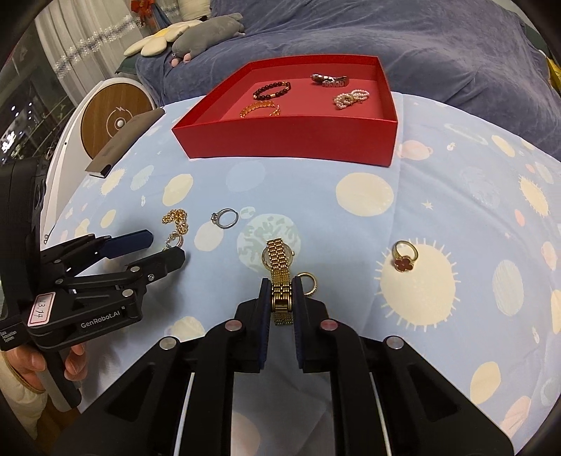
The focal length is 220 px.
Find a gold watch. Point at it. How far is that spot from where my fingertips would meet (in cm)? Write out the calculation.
Where the fingertips would meet: at (282, 287), depth ≈ 12.9 cm
Gold watch: at (279, 255), depth ≈ 13.5 cm
Forward = object depth - fingertip depth = 13.5 - 12.9 = 0.6 cm
Right of the fingertips ≈ -0.2 cm
Down from the fingertips ≈ -1.9 cm
Straight-line distance = sqrt(forward^2 + right^2 + down^2) = sqrt(0.6^2 + (-0.2)^2 + (-1.9)^2) = 2.0 cm
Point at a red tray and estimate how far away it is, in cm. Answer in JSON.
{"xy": [310, 128], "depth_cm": 17.2}
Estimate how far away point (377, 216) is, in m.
0.158
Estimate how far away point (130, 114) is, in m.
0.794
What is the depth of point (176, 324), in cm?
14.4
